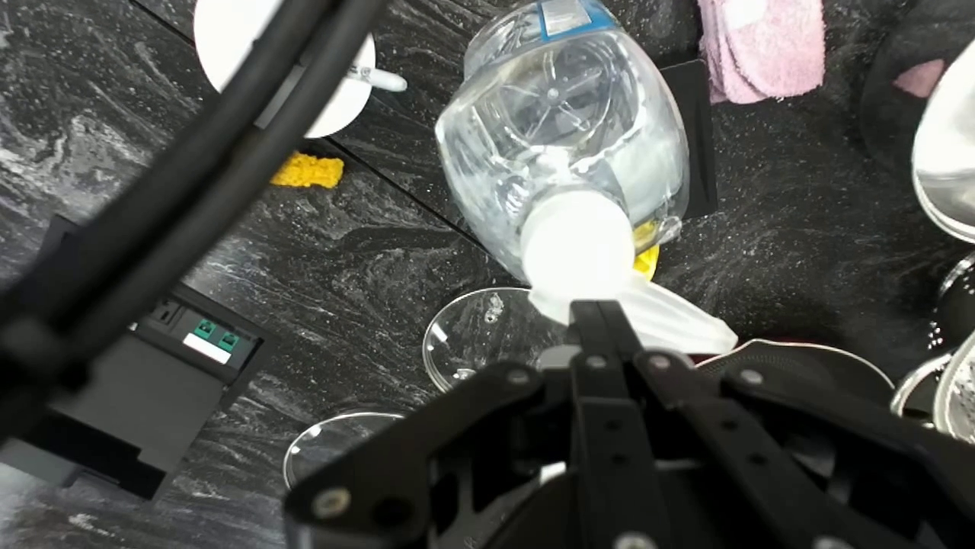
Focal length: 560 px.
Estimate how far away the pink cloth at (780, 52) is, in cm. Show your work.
Actual size ≈ 8.2 cm
Opposite edges: (701, 52), (824, 52)
Apparent size = 824 − 701 = 123 px
Distance from the camera = focal length × actual size / apparent size = 560 × 8.2 / 123 = 37.3 cm
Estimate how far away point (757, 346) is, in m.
0.51
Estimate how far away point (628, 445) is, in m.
0.09
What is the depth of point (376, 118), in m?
0.45
